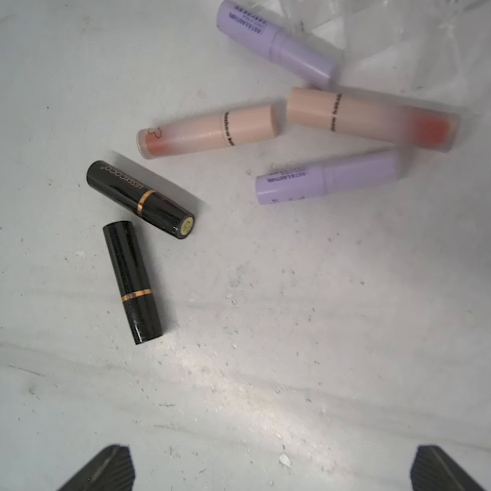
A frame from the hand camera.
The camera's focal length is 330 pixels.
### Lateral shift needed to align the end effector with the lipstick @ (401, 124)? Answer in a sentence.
To line the gripper up with the lipstick @ (401, 124), it needs to move 0.068 m right.

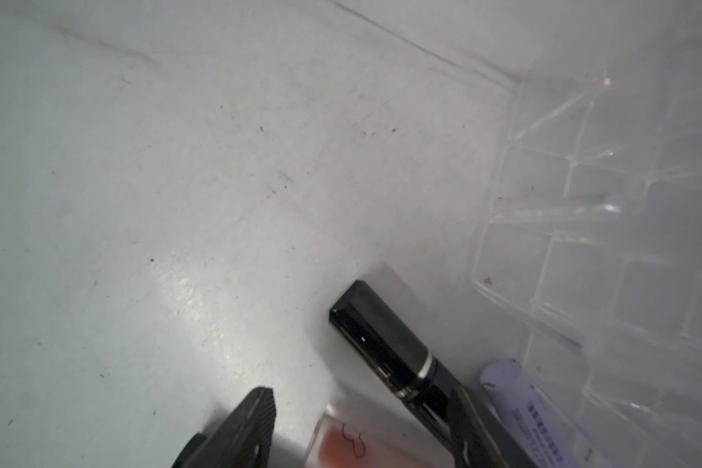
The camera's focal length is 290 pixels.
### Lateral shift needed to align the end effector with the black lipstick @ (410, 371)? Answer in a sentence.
To line the gripper up with the black lipstick @ (410, 371), it needs to move 0.018 m right.

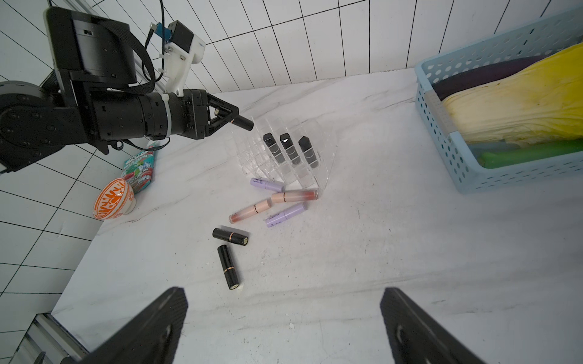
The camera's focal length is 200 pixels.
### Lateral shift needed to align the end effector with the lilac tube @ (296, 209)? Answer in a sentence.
To line the gripper up with the lilac tube @ (296, 209), it needs to move 0.023 m right.

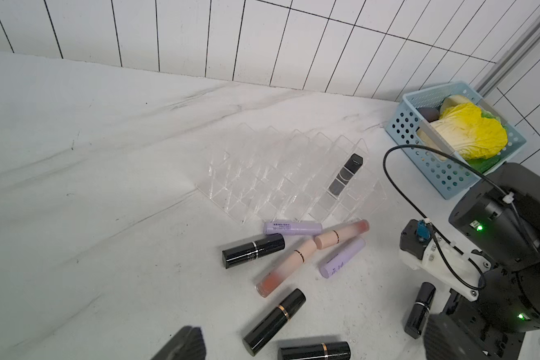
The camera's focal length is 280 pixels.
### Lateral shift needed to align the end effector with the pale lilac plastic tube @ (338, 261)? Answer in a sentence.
To line the gripper up with the pale lilac plastic tube @ (338, 261), it needs to move 0.053 m right.

